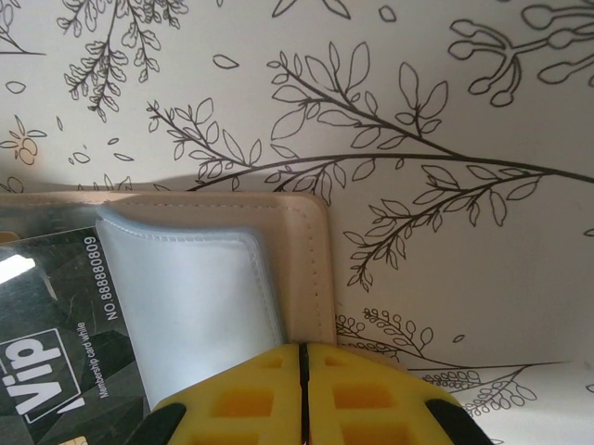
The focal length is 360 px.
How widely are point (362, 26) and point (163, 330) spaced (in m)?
0.09

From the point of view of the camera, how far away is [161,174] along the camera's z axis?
0.291ft

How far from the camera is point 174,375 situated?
10.5 centimetres

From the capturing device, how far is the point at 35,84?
9.0 cm

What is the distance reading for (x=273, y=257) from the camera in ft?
0.27

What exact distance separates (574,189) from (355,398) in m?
0.06

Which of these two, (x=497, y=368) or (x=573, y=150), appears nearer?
(x=573, y=150)

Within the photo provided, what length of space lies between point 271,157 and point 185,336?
54 millimetres

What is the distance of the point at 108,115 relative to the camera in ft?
0.28

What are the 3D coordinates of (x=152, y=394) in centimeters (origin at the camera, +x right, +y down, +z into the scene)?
(-4.6, 5.4, 11.3)

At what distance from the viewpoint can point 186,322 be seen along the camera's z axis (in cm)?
9.4

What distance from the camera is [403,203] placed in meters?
0.07

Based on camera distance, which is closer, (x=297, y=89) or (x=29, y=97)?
(x=297, y=89)

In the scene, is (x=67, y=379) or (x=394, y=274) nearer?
(x=394, y=274)

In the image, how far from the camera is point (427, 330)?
3.26 inches

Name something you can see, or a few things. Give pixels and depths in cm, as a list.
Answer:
- pale empty sleeve [196, 307]: 9.1 cm

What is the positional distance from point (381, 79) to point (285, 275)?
0.05 metres

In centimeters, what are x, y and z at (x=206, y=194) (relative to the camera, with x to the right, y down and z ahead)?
(-2.2, -0.7, 8.6)
